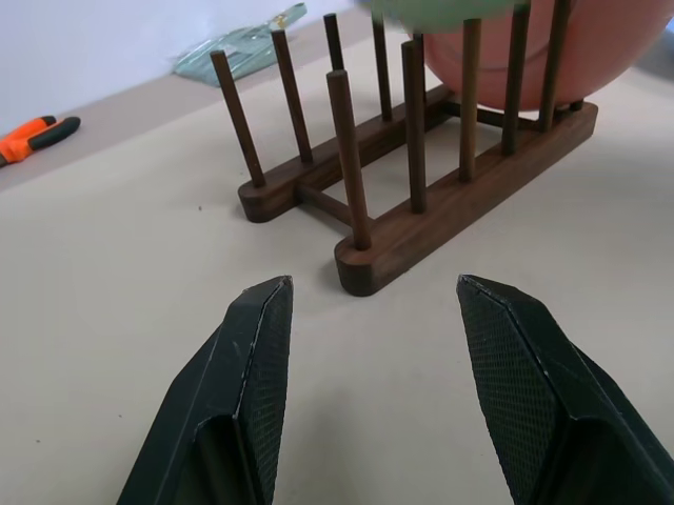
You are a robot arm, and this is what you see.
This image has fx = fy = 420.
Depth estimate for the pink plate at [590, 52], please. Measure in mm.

approximately 216 millimeters

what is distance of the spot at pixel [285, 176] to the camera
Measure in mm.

approximately 255 millimeters

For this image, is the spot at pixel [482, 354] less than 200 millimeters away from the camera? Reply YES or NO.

YES

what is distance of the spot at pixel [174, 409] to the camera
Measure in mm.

approximately 62 millimeters

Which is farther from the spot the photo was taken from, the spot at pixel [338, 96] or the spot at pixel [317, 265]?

the spot at pixel [317, 265]

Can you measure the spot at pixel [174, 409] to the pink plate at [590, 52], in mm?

approximately 257 millimeters

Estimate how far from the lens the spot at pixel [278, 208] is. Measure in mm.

approximately 251 millimeters

